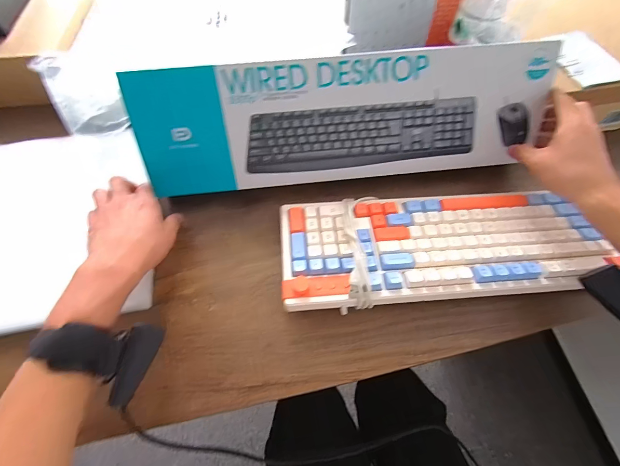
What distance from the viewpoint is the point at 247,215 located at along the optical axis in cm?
42.3

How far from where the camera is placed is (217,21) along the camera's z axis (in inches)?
22.63

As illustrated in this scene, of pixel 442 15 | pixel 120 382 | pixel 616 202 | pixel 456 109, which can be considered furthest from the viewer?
pixel 442 15

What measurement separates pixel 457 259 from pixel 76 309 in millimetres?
382

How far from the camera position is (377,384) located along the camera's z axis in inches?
23.31

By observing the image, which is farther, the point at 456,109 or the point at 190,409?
the point at 456,109

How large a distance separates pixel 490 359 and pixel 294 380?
98.4 cm

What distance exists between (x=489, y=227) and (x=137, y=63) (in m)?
0.605

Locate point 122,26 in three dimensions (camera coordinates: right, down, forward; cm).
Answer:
(-33.7, -36.9, 55.0)

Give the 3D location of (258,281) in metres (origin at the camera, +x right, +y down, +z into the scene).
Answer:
(-0.064, 0.060, 0.379)

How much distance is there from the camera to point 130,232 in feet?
1.006

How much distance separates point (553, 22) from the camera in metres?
0.493

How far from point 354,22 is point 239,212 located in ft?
1.197

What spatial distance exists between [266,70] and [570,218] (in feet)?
1.372

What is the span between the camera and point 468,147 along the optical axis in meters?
0.425

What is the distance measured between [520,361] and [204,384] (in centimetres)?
112.1

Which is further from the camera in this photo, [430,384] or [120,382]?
[430,384]

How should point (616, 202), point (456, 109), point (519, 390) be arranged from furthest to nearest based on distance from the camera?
1. point (519, 390)
2. point (456, 109)
3. point (616, 202)

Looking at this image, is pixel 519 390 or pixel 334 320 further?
pixel 519 390

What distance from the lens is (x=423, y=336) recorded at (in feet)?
1.147

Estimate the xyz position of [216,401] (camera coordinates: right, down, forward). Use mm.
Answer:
(-97, 175, 319)

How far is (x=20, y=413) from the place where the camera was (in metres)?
0.211

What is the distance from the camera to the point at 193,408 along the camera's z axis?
31.5cm
